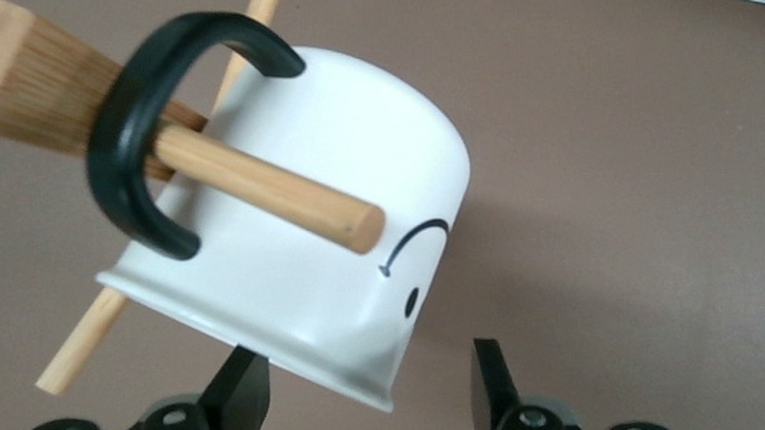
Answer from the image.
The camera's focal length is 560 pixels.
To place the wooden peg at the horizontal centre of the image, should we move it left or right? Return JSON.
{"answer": "right"}
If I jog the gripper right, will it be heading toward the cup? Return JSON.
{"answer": false}
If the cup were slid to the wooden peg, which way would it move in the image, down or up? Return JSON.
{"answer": "up"}
